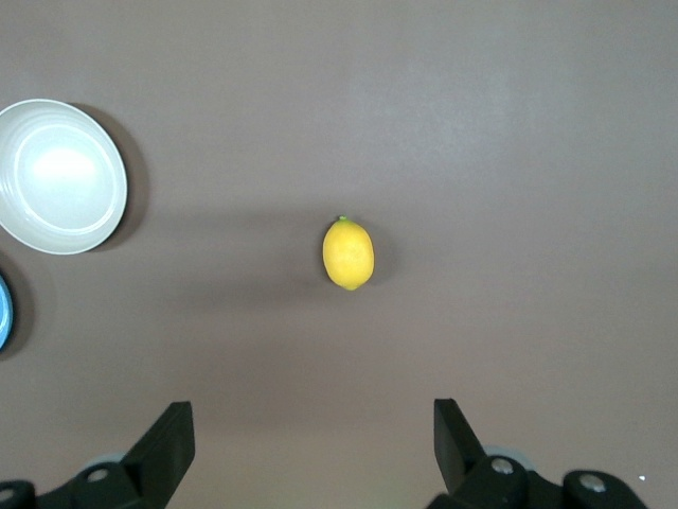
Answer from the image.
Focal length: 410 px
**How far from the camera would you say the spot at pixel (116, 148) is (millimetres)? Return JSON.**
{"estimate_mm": 526}

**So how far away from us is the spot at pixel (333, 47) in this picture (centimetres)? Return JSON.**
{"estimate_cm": 49.8}

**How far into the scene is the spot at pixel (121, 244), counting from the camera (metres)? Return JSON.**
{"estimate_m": 0.571}

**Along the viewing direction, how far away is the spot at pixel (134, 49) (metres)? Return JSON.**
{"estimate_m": 0.514}

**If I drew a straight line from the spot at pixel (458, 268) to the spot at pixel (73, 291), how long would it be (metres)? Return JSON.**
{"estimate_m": 0.548}

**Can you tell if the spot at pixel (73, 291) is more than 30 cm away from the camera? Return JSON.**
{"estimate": true}

